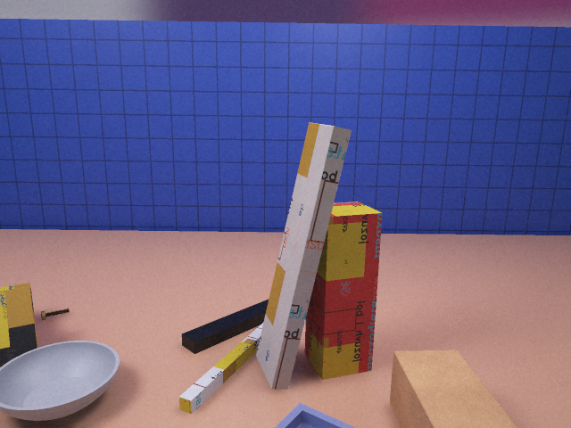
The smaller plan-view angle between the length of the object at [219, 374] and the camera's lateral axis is 64°.
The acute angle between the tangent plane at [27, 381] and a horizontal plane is 41°.
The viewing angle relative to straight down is 76°.
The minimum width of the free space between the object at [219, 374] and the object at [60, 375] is 0.063 m.
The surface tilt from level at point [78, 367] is 40°.
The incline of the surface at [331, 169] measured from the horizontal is 90°.
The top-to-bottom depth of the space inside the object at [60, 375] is 0.026 m.
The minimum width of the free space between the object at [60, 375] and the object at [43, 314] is 0.122 m.
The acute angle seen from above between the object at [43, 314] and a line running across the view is 31°.
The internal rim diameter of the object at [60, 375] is 0.102 m.
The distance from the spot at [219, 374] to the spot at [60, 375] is 0.159 m.
